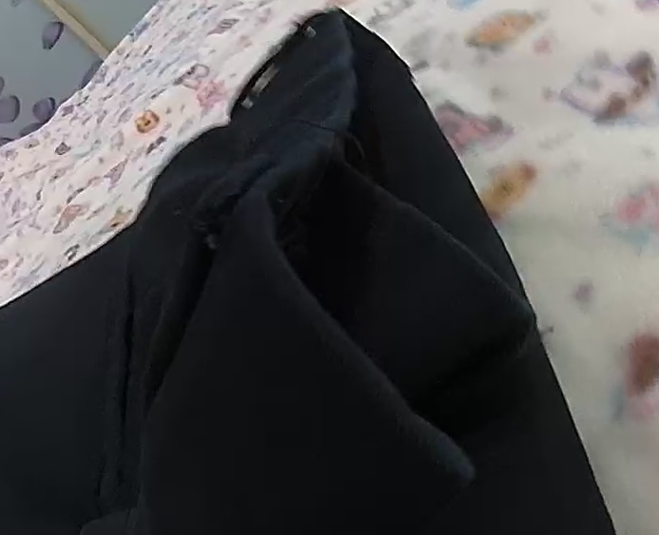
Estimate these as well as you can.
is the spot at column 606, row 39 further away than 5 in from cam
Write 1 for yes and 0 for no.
1
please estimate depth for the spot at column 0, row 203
0.827 m
